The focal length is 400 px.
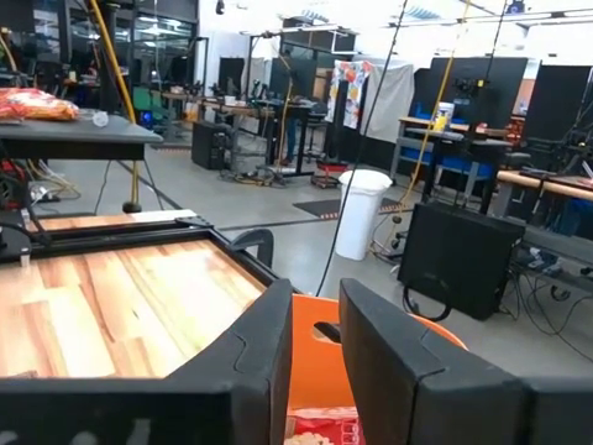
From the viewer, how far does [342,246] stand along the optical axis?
9.023 feet

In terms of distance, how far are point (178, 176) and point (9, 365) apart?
3.884 meters

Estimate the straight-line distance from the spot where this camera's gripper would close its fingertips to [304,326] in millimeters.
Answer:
268

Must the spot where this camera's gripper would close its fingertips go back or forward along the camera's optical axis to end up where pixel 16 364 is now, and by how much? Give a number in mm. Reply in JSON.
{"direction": "forward", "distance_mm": 277}

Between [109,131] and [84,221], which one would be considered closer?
[84,221]

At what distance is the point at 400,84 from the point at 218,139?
84.27 inches

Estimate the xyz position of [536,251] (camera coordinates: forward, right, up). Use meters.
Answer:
(2.487, 1.468, -0.178)

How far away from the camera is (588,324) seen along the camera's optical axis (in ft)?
7.692

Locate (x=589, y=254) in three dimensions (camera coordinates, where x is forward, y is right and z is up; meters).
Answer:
(2.226, 1.601, -0.172)

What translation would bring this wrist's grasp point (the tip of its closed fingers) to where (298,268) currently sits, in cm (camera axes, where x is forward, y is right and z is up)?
(236.7, 0.3, -26.7)

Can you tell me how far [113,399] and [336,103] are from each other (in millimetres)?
4884

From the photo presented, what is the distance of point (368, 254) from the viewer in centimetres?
289.8

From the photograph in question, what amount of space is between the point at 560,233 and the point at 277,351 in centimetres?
280.6

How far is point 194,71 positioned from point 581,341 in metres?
4.686

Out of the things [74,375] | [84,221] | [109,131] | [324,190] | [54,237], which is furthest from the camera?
[324,190]

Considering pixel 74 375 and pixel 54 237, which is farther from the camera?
pixel 54 237

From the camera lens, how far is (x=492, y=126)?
266.9 centimetres

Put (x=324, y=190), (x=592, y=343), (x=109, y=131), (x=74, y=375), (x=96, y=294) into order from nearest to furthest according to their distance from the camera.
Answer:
(x=74, y=375)
(x=96, y=294)
(x=109, y=131)
(x=592, y=343)
(x=324, y=190)

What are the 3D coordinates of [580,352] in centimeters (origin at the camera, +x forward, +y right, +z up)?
(203.6, 141.8, -65.3)

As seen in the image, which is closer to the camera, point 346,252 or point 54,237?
point 54,237

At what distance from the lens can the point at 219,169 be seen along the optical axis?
14.916ft

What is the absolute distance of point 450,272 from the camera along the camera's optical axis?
2.270 metres

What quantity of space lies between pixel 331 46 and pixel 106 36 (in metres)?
4.198

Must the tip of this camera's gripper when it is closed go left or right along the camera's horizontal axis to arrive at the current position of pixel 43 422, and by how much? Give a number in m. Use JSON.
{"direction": "left", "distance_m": 0.028}

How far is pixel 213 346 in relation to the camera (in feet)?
0.222

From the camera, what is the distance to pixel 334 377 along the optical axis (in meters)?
0.371

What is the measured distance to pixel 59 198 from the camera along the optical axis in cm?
299.2
